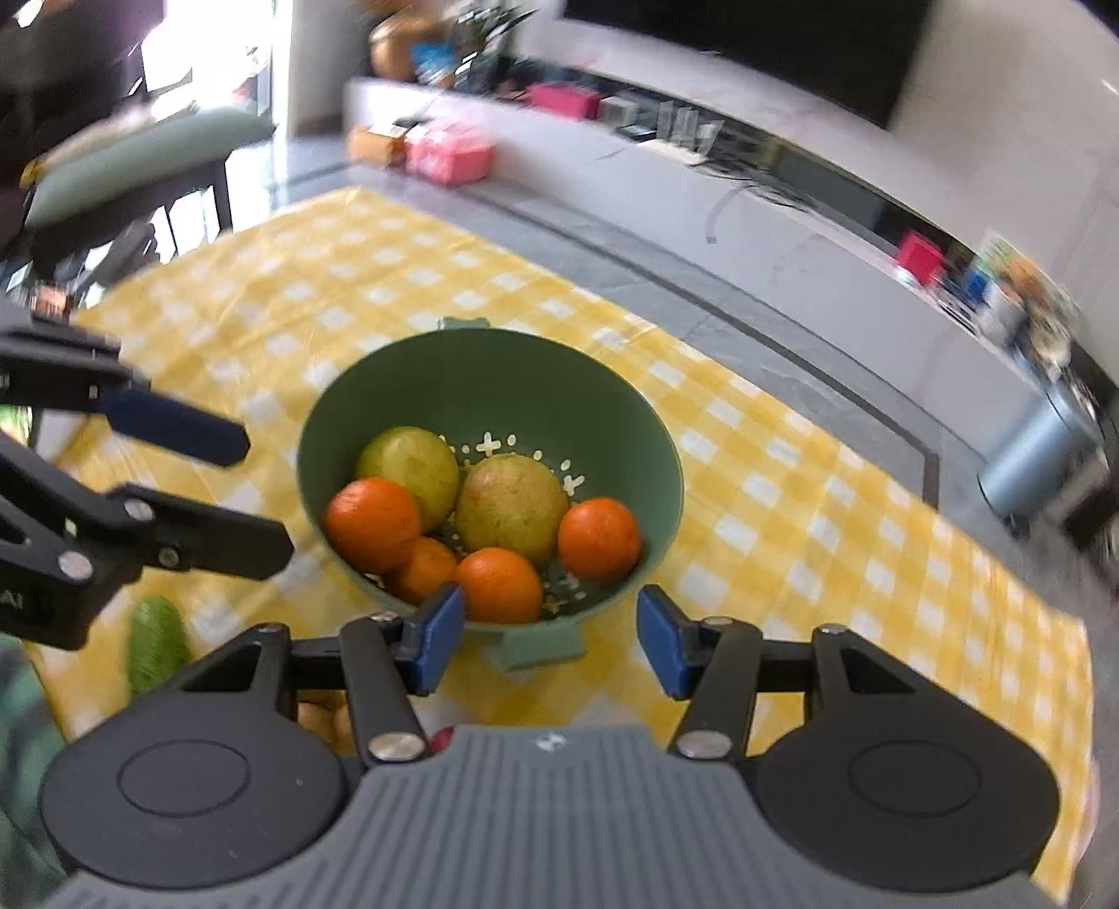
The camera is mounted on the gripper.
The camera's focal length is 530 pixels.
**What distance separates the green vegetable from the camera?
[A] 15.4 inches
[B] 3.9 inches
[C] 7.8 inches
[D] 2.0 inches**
C

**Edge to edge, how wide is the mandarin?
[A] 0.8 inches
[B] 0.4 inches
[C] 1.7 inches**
C

